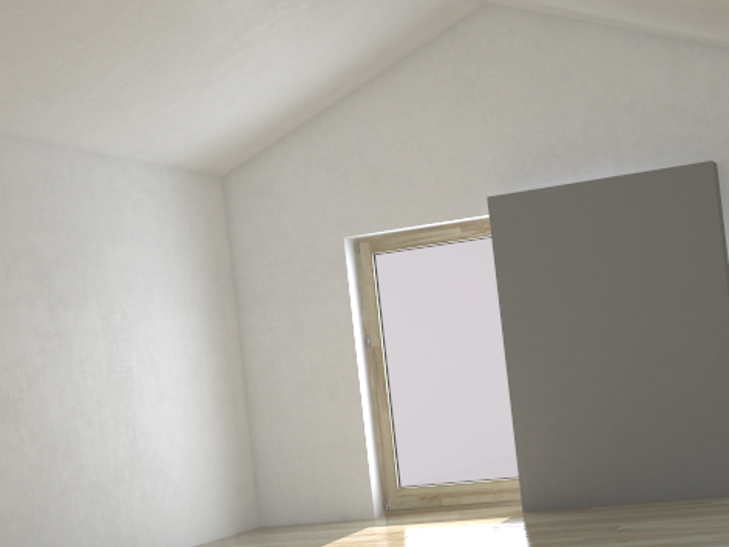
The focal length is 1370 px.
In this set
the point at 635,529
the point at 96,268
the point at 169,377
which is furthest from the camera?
the point at 169,377

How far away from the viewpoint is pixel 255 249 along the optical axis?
35.6 ft

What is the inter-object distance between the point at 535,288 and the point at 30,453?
3561mm

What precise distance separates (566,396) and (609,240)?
112cm

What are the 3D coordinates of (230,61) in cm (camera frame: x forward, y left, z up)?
(905, 86, 137)

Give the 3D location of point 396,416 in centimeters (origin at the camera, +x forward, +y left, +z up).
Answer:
(1053, -25, -110)

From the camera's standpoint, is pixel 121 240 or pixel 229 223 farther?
pixel 229 223

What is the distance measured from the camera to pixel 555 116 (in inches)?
389

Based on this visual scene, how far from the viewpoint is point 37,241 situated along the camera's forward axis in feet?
28.6

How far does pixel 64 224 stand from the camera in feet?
29.5

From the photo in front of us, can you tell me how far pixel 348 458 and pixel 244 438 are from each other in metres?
0.86

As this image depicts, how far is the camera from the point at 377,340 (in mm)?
10589

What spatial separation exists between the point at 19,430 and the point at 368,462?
300 centimetres

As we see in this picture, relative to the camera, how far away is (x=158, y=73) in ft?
28.7

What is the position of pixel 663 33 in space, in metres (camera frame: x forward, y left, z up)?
(9.43, -2.06, 1.65)

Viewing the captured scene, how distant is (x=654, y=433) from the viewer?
9.18 m

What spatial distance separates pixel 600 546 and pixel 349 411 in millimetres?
3525

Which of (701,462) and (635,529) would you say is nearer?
(635,529)

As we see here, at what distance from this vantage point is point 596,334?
937 centimetres

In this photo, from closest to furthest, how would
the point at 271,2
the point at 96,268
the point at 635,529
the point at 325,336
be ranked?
the point at 635,529 → the point at 271,2 → the point at 96,268 → the point at 325,336

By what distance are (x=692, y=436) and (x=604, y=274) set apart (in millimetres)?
1259

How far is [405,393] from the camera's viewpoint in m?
10.5

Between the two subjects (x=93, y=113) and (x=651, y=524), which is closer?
(x=651, y=524)
